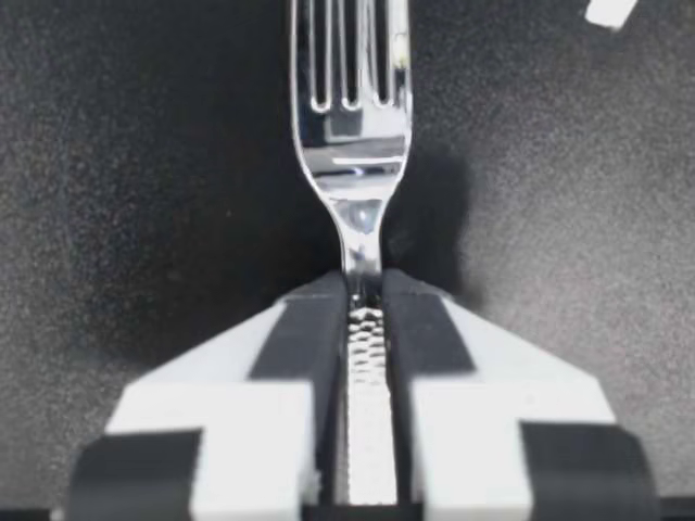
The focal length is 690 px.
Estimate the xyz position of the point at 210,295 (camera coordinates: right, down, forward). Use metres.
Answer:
(-0.035, 0.008, 0.150)

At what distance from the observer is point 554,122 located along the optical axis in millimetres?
150

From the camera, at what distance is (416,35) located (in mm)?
138

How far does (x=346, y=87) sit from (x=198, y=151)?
36 millimetres

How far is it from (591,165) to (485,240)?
2.8 centimetres

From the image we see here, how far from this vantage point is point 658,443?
176 millimetres

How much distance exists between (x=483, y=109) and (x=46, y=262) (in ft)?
0.316

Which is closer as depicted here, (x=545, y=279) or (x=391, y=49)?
(x=391, y=49)

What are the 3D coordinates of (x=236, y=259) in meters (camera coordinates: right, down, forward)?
(-0.028, 0.001, 0.147)

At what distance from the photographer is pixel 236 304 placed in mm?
150

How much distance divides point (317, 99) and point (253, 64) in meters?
0.022

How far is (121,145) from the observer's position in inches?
5.38

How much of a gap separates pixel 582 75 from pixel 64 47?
0.103 m

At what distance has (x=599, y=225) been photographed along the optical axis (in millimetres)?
157

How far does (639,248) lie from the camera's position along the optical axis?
0.525 ft

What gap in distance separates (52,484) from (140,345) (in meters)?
0.039

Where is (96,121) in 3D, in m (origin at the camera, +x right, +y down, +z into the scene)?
(-0.053, -0.027, 0.135)

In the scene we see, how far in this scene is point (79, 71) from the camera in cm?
13.2

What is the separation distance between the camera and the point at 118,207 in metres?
0.141
